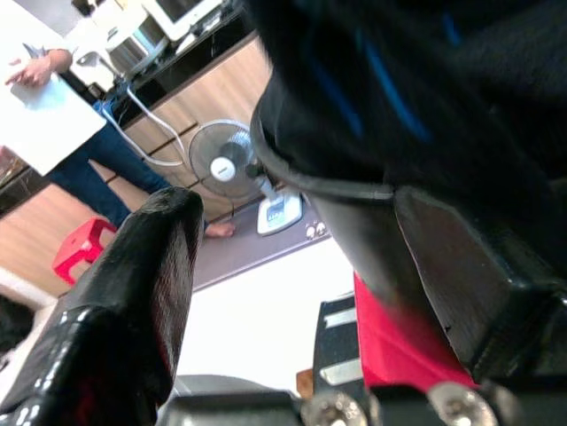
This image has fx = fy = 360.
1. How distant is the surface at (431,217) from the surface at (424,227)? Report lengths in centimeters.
0.4 cm.
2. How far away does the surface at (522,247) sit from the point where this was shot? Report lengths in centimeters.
6.2 cm.
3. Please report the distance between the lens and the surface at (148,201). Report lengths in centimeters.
8.4 cm.
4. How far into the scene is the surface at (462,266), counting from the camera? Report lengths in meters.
0.071 m.
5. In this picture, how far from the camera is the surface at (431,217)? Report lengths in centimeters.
8.0 cm.
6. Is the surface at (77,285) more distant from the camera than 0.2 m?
Nope.
